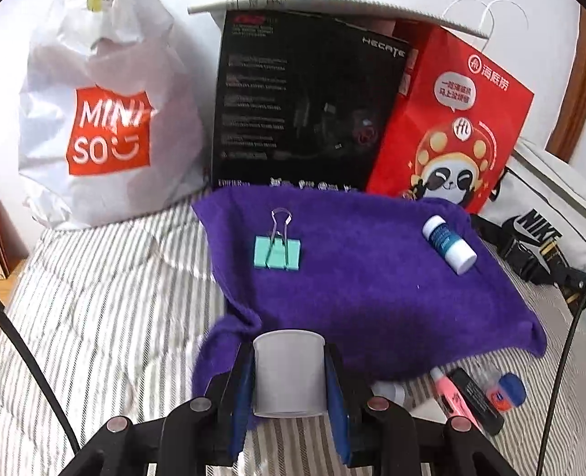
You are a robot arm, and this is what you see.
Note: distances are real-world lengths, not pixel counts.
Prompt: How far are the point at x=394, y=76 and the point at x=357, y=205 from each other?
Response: 6.7 inches.

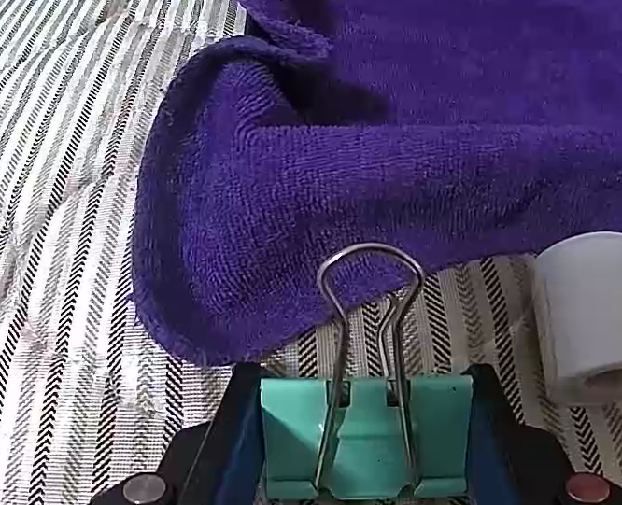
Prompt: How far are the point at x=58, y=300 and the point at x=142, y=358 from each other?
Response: 1.3 inches.

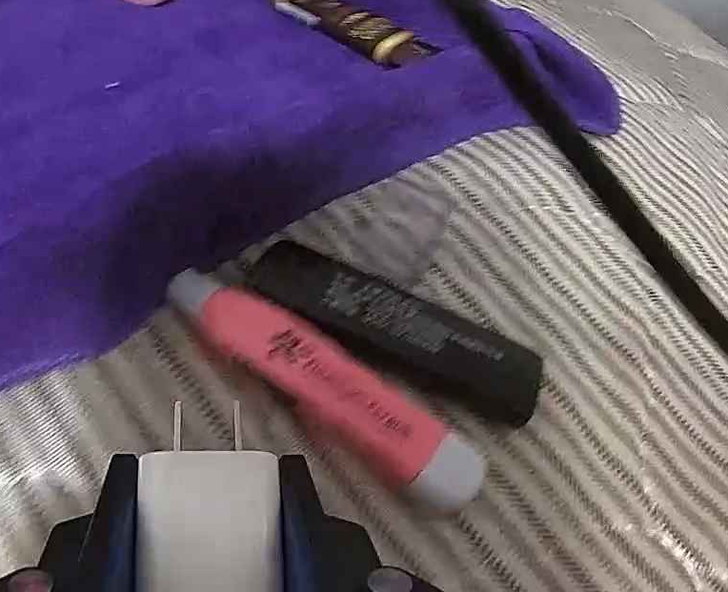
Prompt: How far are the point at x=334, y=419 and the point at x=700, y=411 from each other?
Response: 4.9 inches.

